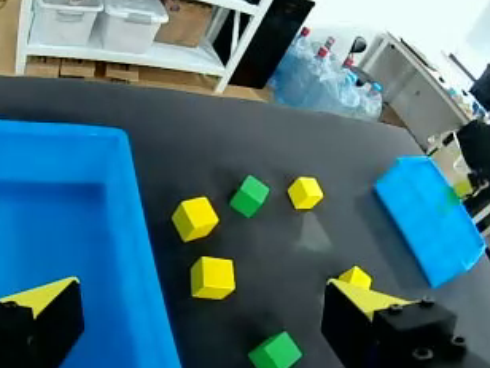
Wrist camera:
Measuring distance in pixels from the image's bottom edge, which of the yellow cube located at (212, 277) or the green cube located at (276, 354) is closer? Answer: the green cube
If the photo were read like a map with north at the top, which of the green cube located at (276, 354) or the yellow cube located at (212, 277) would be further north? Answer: the yellow cube
